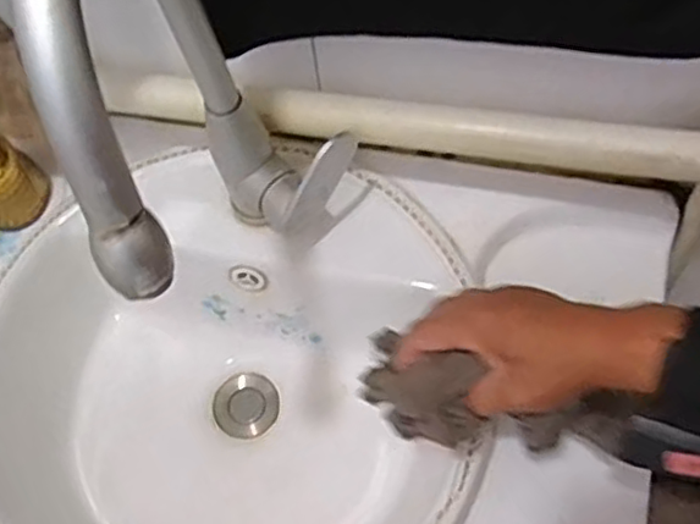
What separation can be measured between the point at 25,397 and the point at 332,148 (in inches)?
13.34

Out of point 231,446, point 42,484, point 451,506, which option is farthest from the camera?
point 231,446

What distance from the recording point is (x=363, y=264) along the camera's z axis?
2.052 feet

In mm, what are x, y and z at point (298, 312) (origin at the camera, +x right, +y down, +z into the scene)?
(-47, 45, 682)

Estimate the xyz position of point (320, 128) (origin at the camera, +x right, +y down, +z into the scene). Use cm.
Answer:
(-2.3, -9.7, 57.1)

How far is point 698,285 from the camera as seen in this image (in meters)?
0.715

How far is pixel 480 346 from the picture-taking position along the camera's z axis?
45.1 cm

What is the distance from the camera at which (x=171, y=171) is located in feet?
2.132

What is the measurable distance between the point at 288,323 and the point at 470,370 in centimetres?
26.0

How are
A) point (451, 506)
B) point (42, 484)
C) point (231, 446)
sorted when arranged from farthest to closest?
1. point (231, 446)
2. point (42, 484)
3. point (451, 506)

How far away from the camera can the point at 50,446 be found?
63.5cm

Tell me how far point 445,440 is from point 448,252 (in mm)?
174

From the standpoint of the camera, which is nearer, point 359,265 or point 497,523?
point 497,523

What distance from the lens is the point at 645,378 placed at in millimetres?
414

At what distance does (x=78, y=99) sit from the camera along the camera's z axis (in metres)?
0.262

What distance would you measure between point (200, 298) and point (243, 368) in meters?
0.077

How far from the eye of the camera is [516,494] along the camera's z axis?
0.546 m

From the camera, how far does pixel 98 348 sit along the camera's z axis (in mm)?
696

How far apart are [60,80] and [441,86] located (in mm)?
377

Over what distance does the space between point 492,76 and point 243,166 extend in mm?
193

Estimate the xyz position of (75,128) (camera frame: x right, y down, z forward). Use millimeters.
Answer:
(-96, -46, 263)

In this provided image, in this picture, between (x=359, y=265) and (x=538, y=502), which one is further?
(x=359, y=265)
